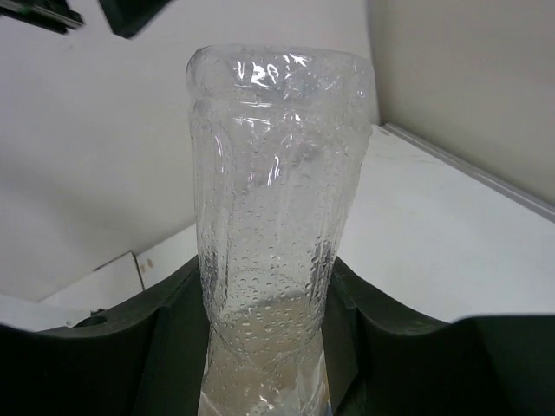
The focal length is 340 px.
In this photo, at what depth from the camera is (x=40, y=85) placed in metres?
0.56

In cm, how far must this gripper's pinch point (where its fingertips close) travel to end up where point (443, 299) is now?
49.2

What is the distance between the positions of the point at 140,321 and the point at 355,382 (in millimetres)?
48

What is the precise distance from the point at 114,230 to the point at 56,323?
0.33m

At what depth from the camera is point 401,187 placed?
733 mm

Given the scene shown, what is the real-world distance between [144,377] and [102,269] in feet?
2.69

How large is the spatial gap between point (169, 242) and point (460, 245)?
61.0 cm

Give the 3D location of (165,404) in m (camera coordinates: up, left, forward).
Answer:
(-0.046, 0.027, 0.081)

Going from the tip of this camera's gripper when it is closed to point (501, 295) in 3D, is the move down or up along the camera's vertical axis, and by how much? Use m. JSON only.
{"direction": "down", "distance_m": 0.112}

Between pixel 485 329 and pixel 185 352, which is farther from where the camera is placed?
pixel 185 352

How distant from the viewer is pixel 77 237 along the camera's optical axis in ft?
2.39

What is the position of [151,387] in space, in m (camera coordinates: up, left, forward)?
(-0.038, 0.027, 0.072)

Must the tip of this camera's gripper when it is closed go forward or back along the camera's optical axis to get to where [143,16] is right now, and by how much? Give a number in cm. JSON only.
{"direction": "forward", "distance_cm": 10.4}

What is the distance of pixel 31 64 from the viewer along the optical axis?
1.764 ft

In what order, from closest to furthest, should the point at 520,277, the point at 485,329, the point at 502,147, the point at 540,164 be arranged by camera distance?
the point at 485,329, the point at 520,277, the point at 540,164, the point at 502,147

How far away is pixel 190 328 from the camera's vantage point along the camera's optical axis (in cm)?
10.3

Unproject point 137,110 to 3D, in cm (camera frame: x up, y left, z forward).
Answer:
(19.1, 27.0, 65.0)

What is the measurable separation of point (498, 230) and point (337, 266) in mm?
612

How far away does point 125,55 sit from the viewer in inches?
23.40

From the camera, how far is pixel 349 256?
0.64 m

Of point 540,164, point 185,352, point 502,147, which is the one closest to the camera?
point 185,352

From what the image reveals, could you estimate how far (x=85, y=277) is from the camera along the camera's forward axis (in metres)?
0.78

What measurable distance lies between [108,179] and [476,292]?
2.306ft

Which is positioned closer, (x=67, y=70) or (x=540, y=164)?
(x=67, y=70)

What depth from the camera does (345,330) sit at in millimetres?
84

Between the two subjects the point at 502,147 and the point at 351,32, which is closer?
the point at 502,147

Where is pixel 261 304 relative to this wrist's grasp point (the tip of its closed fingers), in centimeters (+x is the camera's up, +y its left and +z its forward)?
(-1.4, 0.1, -2.8)
